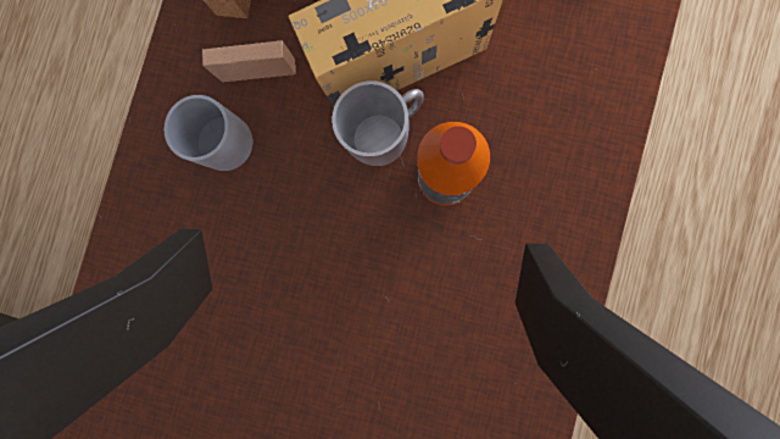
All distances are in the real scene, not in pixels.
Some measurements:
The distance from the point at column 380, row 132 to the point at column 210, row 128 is 22.4 centimetres.
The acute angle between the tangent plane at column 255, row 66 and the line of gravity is 1 degree.
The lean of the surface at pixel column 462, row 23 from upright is 0 degrees.
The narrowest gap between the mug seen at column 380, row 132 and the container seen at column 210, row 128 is 12.4 centimetres.
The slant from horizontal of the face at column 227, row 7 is 90 degrees.
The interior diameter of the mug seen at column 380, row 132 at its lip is 7.4 centimetres.
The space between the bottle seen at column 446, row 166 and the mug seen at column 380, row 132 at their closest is 2.2 centimetres.
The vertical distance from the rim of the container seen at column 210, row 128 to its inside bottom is 6.6 centimetres.
